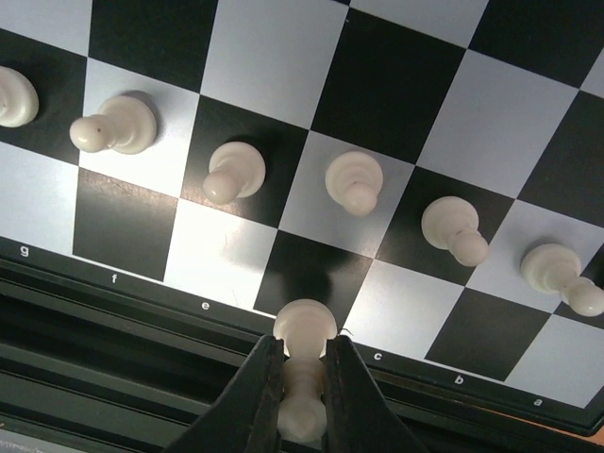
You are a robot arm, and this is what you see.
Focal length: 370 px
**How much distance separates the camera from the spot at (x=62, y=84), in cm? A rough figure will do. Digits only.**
10

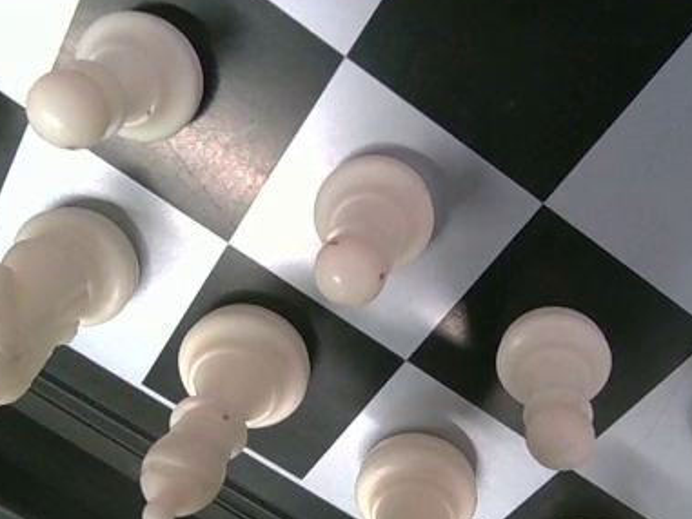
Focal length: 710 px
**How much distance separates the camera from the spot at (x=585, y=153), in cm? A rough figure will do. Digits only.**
9

